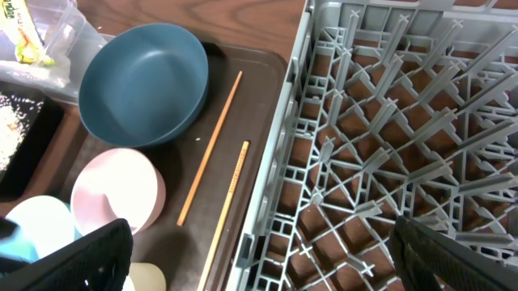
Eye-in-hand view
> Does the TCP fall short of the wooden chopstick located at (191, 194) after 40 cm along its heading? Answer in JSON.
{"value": false}
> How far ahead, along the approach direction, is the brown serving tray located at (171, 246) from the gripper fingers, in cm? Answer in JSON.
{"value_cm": 18.2}
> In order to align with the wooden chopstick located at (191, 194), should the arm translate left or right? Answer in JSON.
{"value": "left"}
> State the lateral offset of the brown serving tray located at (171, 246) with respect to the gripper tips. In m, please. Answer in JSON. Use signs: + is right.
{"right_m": -0.111}
